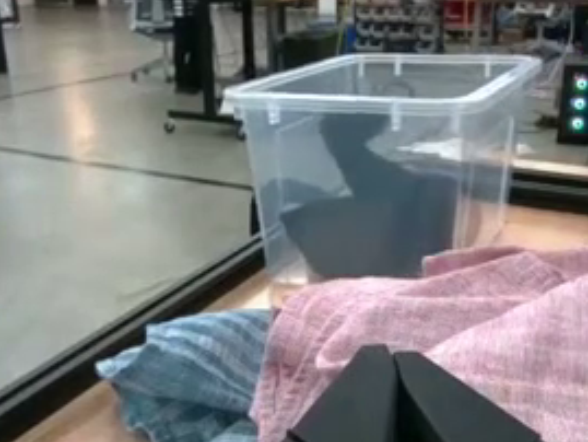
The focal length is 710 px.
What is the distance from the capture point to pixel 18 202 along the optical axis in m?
3.396

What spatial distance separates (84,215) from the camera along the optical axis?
10.564 ft

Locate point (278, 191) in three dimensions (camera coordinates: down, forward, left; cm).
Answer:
(-2.1, 51.3, 1.0)

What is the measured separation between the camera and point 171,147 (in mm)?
4236

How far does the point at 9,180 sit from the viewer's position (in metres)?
3.726

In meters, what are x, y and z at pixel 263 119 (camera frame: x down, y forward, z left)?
(-0.069, 0.487, 0.020)

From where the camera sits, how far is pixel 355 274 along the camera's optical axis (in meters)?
0.520

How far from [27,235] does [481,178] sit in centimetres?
280.1

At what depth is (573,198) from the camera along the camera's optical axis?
2.295ft

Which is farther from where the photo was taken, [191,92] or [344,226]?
[191,92]

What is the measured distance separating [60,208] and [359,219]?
3.005 m

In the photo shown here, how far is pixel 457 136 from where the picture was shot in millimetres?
440

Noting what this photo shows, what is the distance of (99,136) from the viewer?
14.824 ft

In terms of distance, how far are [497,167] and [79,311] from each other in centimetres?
203.8

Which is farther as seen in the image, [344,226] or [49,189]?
[49,189]

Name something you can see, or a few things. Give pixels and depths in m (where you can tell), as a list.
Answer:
- dark cloth (355, 213): 0.495 m
- clear plastic bin (374, 160)

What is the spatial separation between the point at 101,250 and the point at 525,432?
112.90 inches
